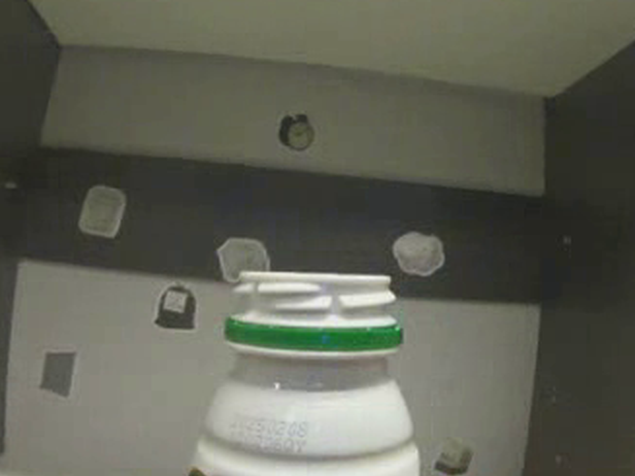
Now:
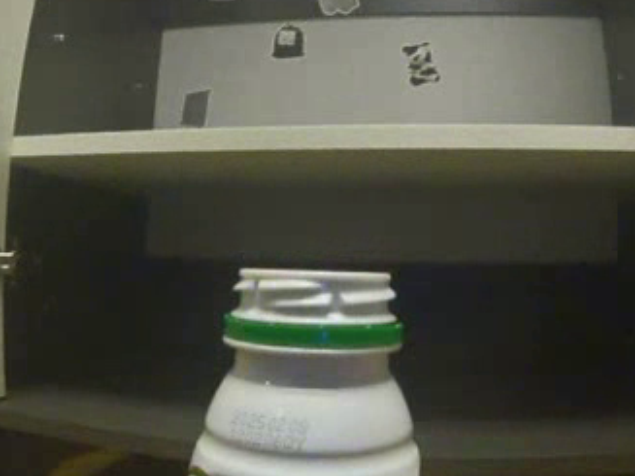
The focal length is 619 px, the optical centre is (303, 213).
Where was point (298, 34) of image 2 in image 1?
[188, 298]
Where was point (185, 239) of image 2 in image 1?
out of view
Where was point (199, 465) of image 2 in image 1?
on the gripper
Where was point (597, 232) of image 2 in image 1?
out of view
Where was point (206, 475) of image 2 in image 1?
on the gripper
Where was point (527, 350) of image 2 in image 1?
out of view
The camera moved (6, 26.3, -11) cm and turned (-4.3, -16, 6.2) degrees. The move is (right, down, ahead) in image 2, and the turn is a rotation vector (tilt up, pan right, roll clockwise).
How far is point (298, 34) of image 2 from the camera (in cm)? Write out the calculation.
In image 1: (188, 298)
Lens distortion: too large to triangulate
Depth ≈ 64.1 cm
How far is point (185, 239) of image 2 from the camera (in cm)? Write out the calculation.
In image 1: out of view, so can't triangulate
Depth ≈ 61.2 cm
